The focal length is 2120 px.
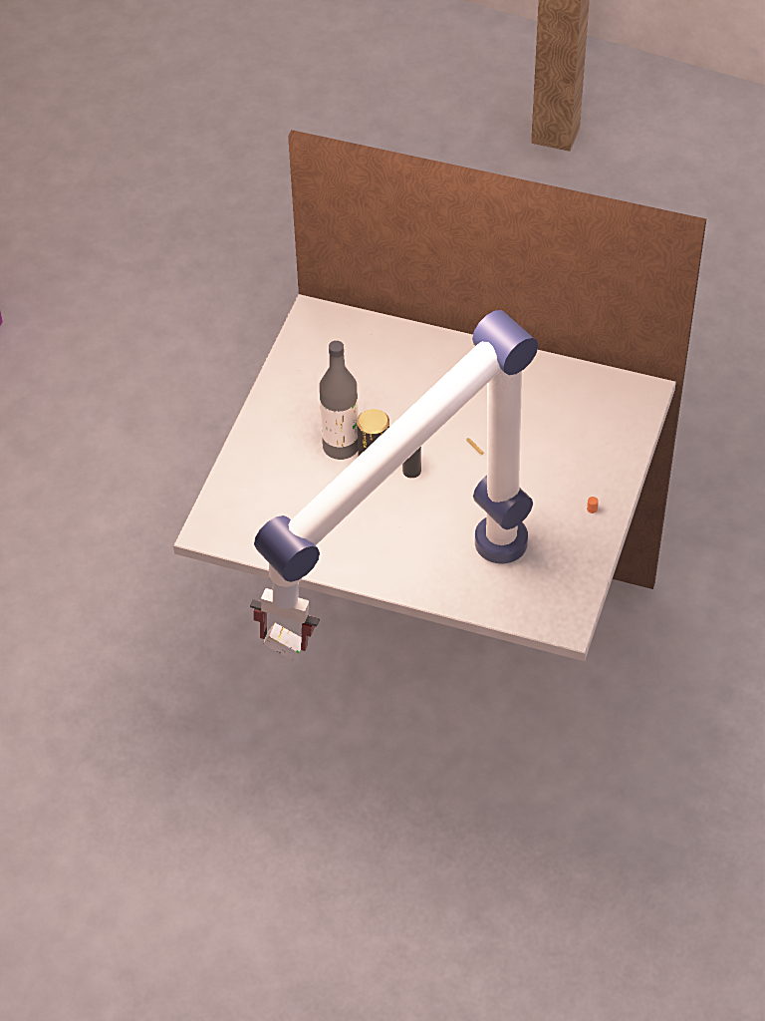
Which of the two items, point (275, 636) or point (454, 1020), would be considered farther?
point (454, 1020)

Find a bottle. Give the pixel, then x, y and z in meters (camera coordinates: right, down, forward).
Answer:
(339, 406), at (-0.087, -0.208, 4.239)

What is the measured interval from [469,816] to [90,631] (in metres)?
1.026

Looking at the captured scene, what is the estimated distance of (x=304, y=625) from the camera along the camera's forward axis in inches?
151.67

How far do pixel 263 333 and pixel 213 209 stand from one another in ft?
1.644

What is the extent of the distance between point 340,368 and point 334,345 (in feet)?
0.174

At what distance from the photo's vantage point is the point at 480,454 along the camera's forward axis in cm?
436.6

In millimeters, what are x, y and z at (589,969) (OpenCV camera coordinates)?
(437, 969, 4488)

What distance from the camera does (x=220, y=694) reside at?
4.936 m

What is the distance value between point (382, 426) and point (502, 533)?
0.338 meters

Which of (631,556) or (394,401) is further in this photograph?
(631,556)

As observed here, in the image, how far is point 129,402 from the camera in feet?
18.061

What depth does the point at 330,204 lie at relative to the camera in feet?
14.634

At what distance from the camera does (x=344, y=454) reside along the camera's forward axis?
14.293 ft

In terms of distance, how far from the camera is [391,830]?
470.5 cm

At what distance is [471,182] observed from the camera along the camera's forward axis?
4280 millimetres

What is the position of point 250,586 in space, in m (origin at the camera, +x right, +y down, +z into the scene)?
(-0.319, 0.184, 5.128)

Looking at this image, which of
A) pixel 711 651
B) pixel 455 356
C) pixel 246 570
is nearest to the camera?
pixel 246 570
